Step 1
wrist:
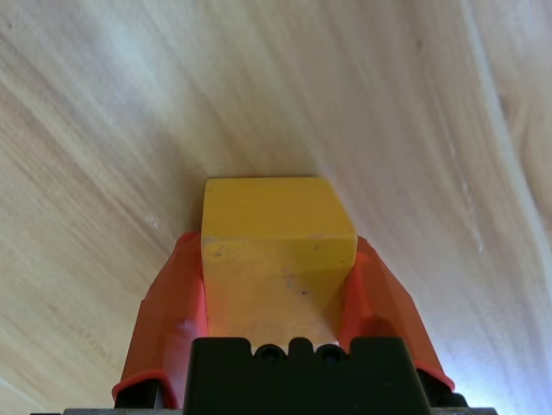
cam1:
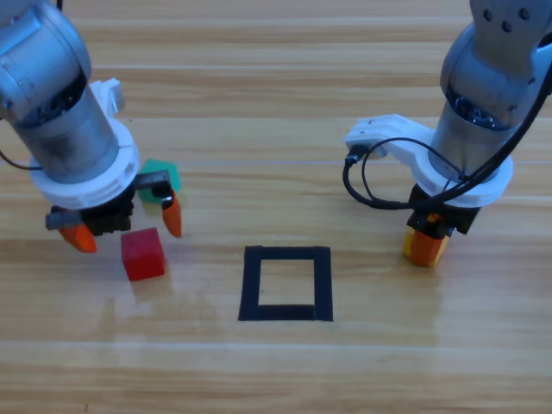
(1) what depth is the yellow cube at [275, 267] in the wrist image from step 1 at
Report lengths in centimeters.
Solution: About 11.5 centimetres.
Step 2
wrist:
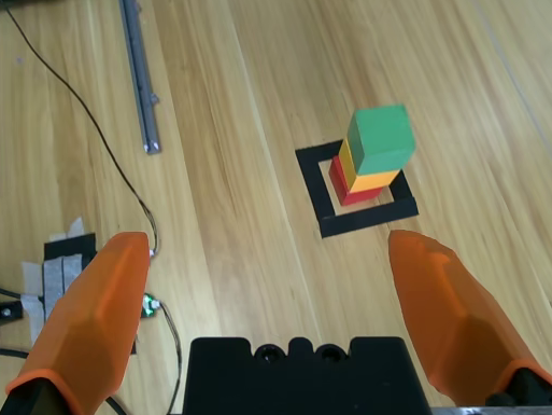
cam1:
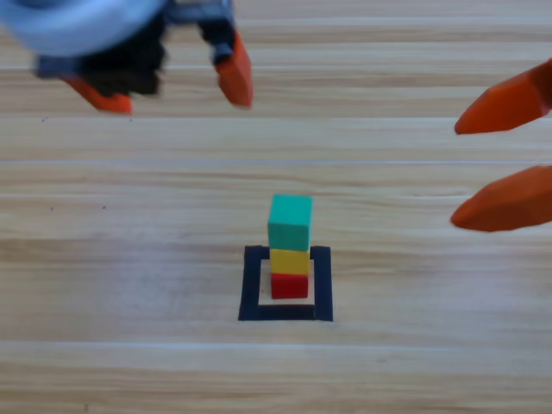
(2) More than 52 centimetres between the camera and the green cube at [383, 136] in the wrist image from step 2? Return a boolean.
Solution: False
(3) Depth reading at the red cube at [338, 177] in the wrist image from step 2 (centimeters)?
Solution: About 42.0 centimetres.
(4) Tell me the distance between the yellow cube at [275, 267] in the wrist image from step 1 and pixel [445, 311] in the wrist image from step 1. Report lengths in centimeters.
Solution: About 10.0 centimetres.
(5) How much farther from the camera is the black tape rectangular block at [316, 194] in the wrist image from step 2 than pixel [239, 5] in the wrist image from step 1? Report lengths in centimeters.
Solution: 33.0 centimetres.
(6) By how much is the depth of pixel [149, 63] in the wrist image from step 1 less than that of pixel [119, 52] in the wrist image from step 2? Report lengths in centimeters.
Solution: 38.7 centimetres.
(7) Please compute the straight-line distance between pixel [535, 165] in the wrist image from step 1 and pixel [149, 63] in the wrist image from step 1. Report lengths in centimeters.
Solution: About 13.2 centimetres.
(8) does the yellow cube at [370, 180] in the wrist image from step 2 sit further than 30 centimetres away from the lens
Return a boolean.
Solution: True
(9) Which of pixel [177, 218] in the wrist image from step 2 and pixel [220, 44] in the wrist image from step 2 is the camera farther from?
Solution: Pixel [220, 44] in the wrist image from step 2.
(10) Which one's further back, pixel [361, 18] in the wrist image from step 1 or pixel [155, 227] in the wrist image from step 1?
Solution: Pixel [155, 227] in the wrist image from step 1.
